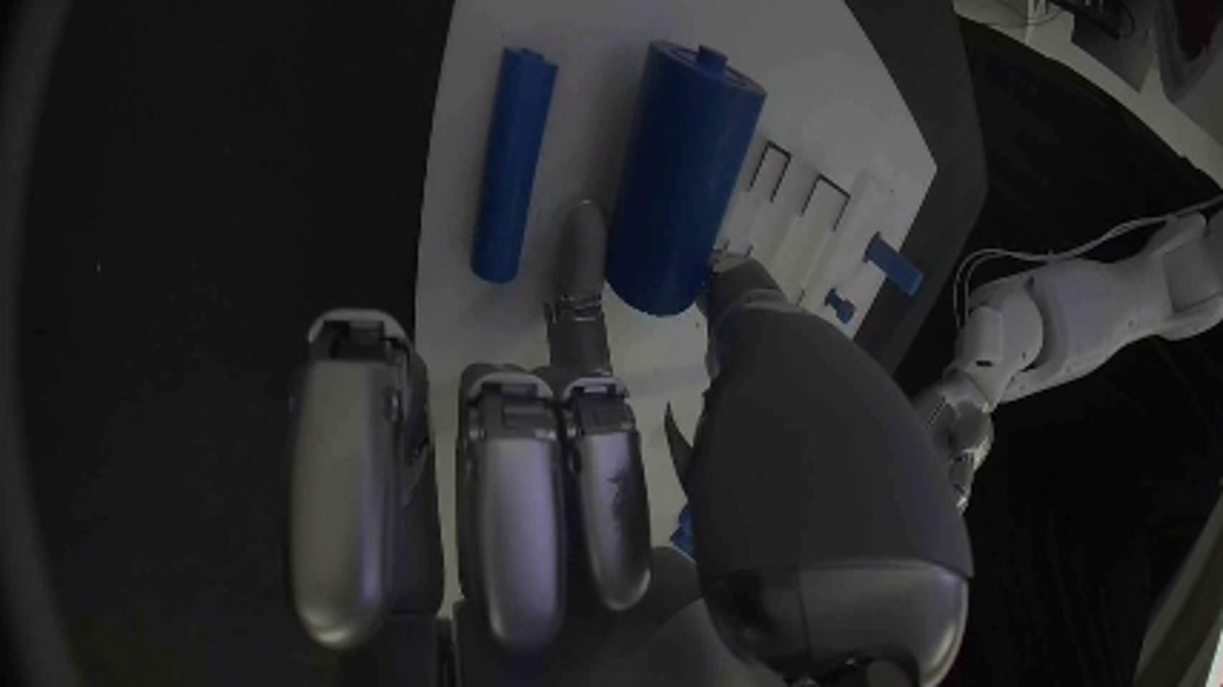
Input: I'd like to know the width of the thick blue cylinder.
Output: 0.033 m
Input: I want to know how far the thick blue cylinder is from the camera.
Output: 0.103 m
